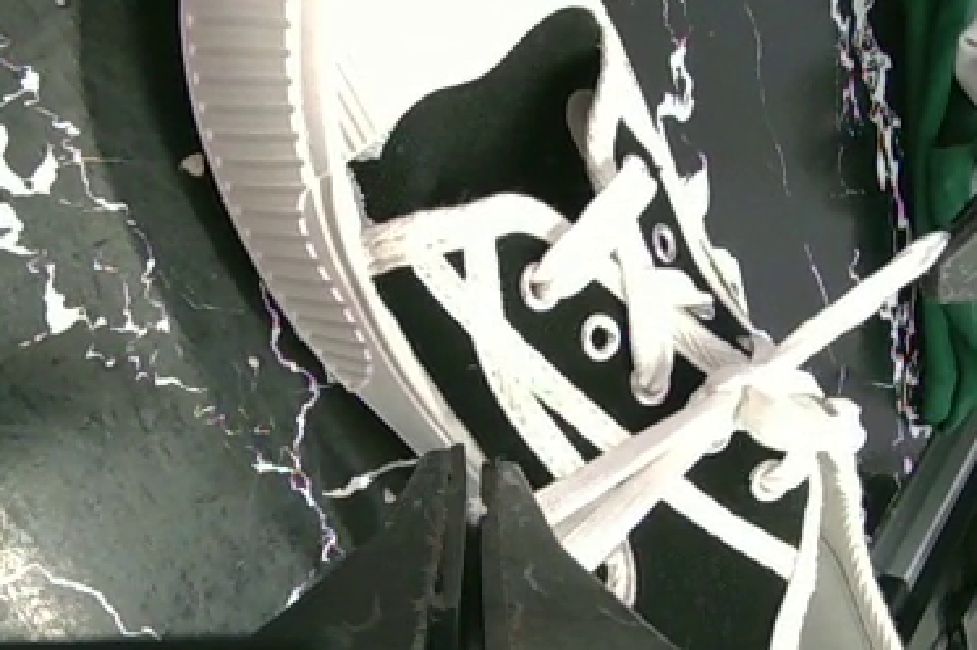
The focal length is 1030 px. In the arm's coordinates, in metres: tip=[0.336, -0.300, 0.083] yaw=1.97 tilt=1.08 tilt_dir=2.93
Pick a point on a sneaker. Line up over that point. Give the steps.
Sneaker: pixel (470, 221)
Going straight down, the gripper lands at: (215, 432)
Gap right in the image: about 0.020 m
Gap up in the image: about 0.039 m
Image right, in the arm's axes = (cos(yaw), sin(yaw)) = (cos(1.97), sin(1.97)) = (-0.389, 0.921)
Image up, in the arm's axes = (-sin(yaw), cos(yaw)) = (-0.921, -0.389)
Move = gap right * image right + gap up * image up = 0.020 * (-0.389, 0.921) + 0.039 * (-0.921, -0.389) = (-0.044, 0.003) m
Target = tip + move = (0.336, -0.300) + (-0.044, 0.003) = (0.292, -0.297) m
Distance to move = sqrt((-0.044)^2 + 0.003^2) = 0.044 m
Lined up already (within 0.02 m)? 0.044 >= 0.02, so no
